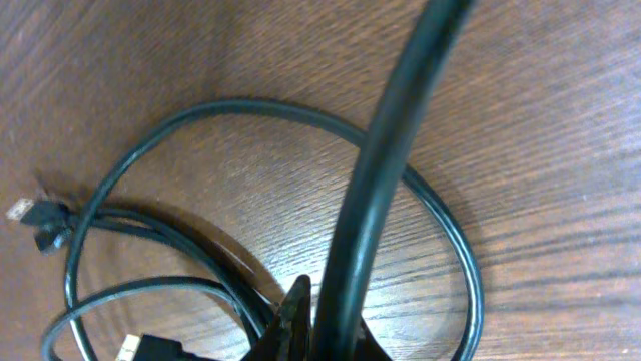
camera range to the spot at <169, 200> (cm)	16
sensor-to-spot at <163, 194> distance (cm)	15
camera-to-spot at <482, 51> distance (cm)	9
sensor-to-spot at <46, 113> distance (cm)	17
farther one between the spot at <20, 59> and the spot at <599, 313>	spot at <20, 59>
